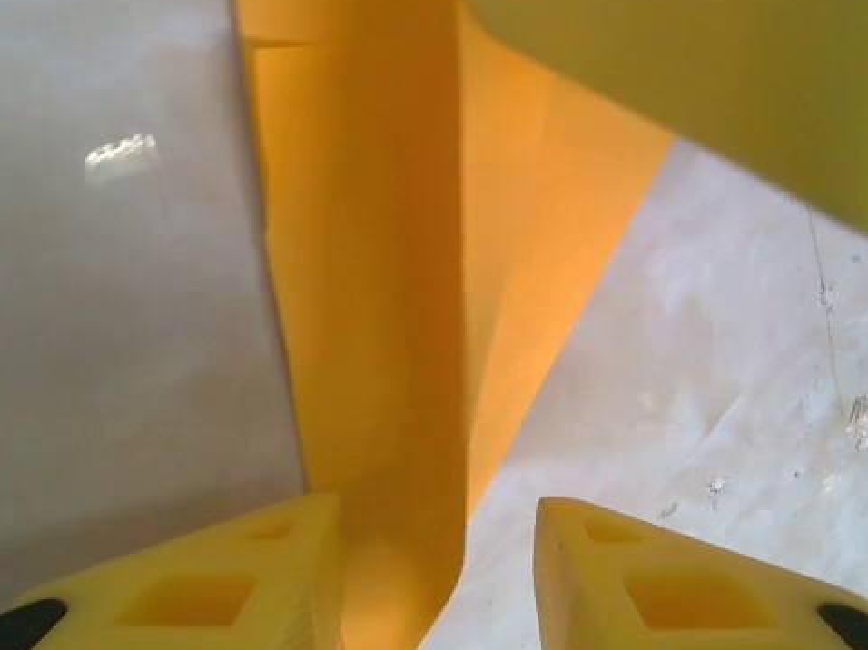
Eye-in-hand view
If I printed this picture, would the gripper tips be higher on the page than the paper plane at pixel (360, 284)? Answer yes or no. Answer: no
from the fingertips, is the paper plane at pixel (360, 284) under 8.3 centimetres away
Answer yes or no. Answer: yes
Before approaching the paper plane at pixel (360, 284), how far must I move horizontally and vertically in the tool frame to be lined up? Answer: left by 1.1 centimetres, then up by 2.8 centimetres
